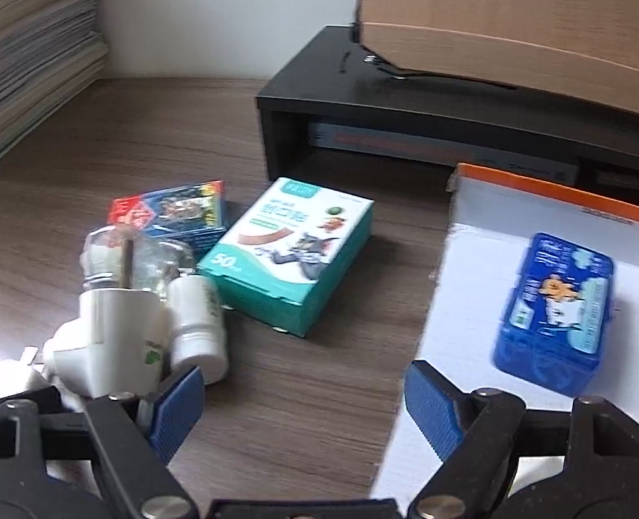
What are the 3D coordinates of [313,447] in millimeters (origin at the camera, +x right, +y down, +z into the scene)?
(-2, 91, 217)

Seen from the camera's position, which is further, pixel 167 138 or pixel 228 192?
pixel 167 138

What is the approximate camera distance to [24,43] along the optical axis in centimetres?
43.0

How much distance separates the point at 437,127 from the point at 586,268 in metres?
0.136

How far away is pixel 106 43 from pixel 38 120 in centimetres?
15.7

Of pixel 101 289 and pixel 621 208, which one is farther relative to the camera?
pixel 621 208

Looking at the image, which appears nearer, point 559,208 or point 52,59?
point 559,208

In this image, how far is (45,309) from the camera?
285 millimetres

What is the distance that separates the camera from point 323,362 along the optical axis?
0.829 feet

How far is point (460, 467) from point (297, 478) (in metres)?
0.159

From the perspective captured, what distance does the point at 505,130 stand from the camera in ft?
0.951

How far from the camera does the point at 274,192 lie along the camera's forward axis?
0.316m

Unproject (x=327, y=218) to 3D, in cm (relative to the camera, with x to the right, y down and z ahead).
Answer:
(0.5, -2.5, 29.3)

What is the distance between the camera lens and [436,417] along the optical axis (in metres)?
0.107

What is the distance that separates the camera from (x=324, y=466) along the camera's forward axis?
209mm

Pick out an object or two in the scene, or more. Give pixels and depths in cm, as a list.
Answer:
- black monitor stand (427, 119): 30.3 cm
- orange-rimmed white tray (471, 316): 26.8 cm
- blue tin (557, 312): 22.5 cm

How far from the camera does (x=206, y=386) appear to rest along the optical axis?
244 millimetres

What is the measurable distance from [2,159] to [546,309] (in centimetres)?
55.4
